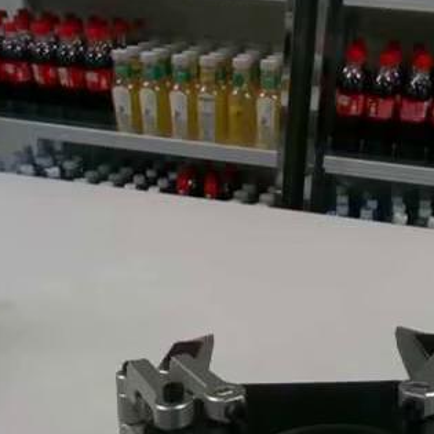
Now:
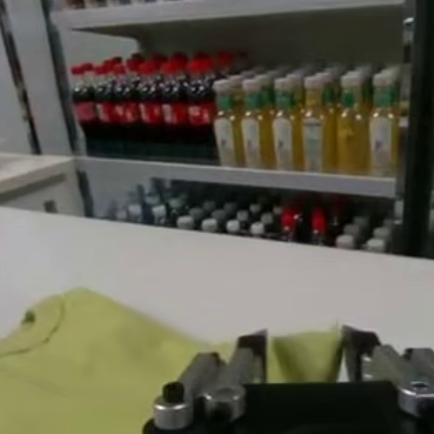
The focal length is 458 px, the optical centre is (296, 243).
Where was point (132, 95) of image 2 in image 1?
[24, 54]
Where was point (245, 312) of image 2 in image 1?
[162, 243]
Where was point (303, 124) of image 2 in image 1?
[198, 98]
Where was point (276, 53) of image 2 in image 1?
[171, 26]
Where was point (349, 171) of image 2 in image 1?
[238, 143]
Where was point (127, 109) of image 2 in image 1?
[18, 68]
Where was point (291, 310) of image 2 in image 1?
[196, 242]
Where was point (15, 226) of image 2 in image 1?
out of view
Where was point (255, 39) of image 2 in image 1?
[150, 10]
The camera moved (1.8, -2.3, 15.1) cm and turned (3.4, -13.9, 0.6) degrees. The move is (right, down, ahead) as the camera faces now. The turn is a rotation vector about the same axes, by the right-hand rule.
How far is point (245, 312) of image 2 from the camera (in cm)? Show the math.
Match in image 1: (162, 243)
Lens distortion: small
With the camera's turn undone = (162, 243) rotated by (-3.4, 13.9, -0.6) degrees = (277, 271)
Disparity in y = 271 - 312 = -41 px
Pixels from centre = 271 - 243 = 28 px
Depth = (focal length * move down - pixels from centre * move ahead) / disparity = (458 * (-2.3) - 28 * 15.1) / (-41) = (-1053.4 - 422.8) / (-41) = -1476.2 / (-41) = 36.0 cm
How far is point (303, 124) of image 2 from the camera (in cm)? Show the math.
Match in image 1: (198, 98)
Lens distortion: small
With the camera's turn undone = (198, 98) rotated by (-3.4, 13.9, -0.6) degrees = (310, 131)
Disparity in x = 310 - 303 = 7 px, too small to triangulate
Estimated depth ≈ 96.7 cm
